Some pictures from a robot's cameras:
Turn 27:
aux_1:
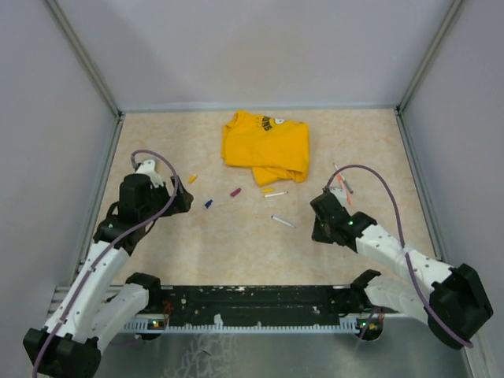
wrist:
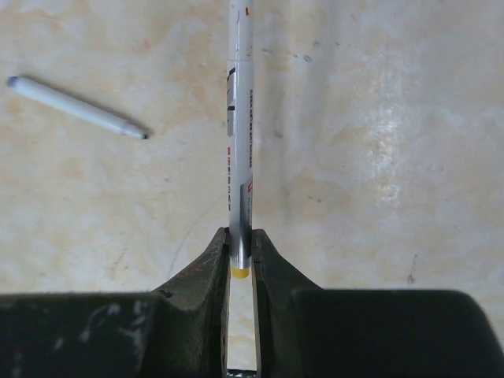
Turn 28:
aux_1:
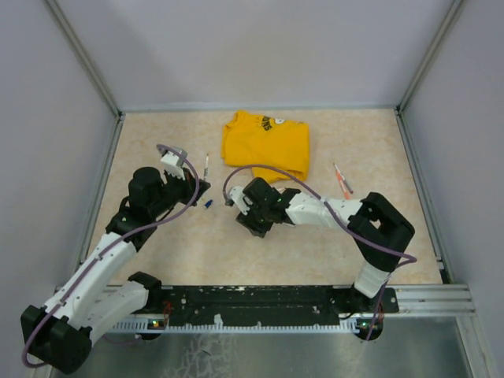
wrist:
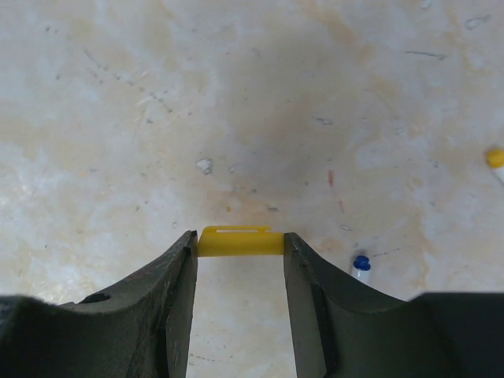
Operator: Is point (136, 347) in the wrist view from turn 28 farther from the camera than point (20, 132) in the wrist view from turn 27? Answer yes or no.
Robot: no
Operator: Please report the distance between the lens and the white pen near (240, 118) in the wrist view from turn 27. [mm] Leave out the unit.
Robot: 115
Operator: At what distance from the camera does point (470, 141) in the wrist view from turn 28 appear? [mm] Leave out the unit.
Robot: 158
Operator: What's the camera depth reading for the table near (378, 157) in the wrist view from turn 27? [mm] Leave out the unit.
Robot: 162
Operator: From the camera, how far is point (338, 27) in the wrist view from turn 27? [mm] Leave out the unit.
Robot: 144
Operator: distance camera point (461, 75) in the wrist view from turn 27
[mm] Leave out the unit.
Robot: 143
